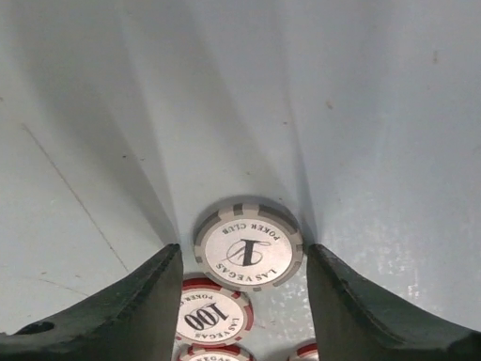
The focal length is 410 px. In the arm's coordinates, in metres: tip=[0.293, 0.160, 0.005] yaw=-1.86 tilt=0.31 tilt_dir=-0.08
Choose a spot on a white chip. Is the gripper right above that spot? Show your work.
White chip: at (248, 242)
Spot straight below the gripper: (242, 254)
Offset right in the picture ≈ 0.003 m
Offset up in the picture ≈ 0.008 m
Picture right, in the arm's axes = (cos(yaw), sin(yaw)) = (cos(-1.86), sin(-1.86)) = (-0.285, -0.958)
Picture up, in the arm's axes = (-sin(yaw), cos(yaw)) = (0.958, -0.285)
Move = offset right · picture right + offset up · picture up = 0.003 · (-0.285, -0.958) + 0.008 · (0.958, -0.285) = (0.007, -0.005) m
New position = tip + move = (0.293, 0.160) + (0.007, -0.005) = (0.300, 0.155) m
Distance to move = √(0.007² + (-0.005)²) = 0.009 m
Lined up (within 0.02 m)? 0.009 < 0.02, so yes
